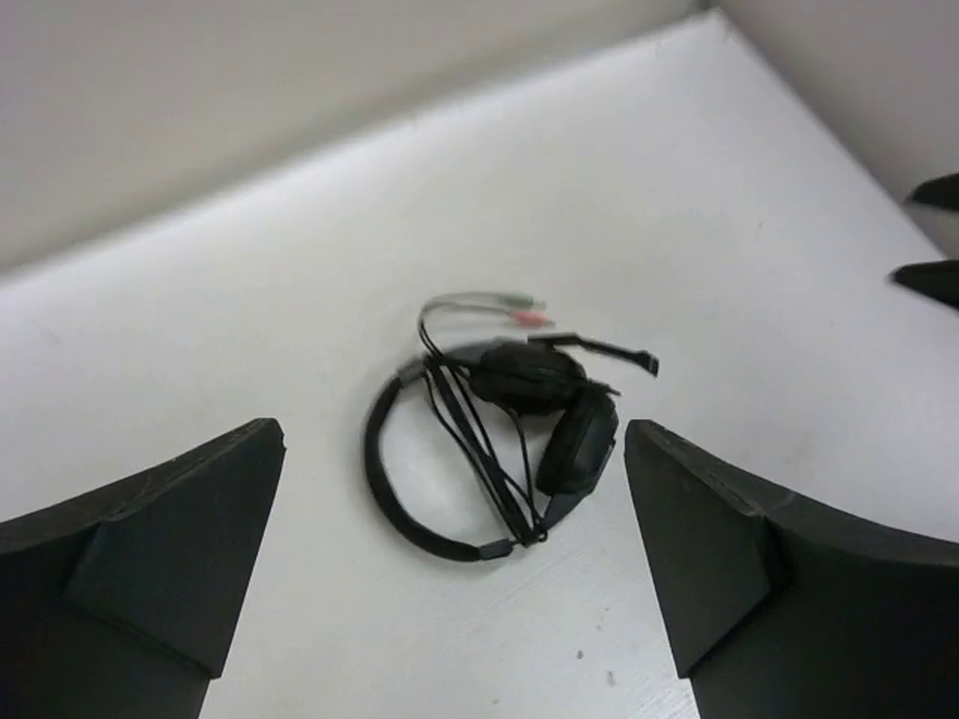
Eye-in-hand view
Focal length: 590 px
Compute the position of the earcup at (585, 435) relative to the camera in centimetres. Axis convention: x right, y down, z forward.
(7.8, 5.1, 44.7)
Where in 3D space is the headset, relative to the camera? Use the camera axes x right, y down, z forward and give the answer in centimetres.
(3.6, 0.8, 46.5)
